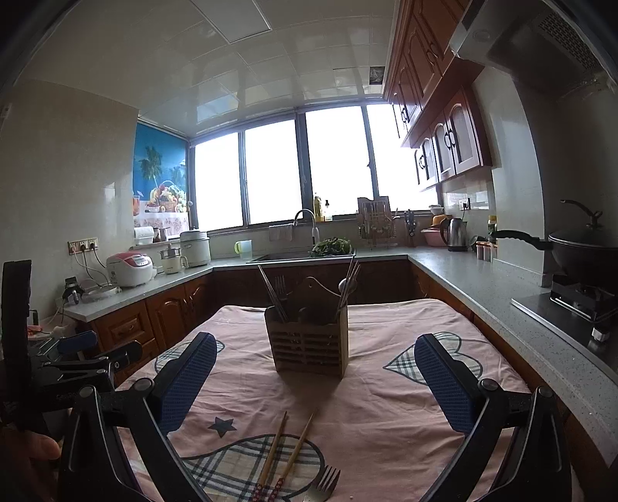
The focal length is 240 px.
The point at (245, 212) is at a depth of 7.7 ft.
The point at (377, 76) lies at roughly 4.8 ft from the camera.
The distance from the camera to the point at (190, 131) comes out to 7.1 ft.
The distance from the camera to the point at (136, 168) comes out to 5.1 ft.
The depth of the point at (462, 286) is 2.2 ft.
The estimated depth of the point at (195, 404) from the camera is 1.1 ft.
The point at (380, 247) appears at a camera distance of 5.9 ft.
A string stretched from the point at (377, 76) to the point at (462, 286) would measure 6.0 ft.
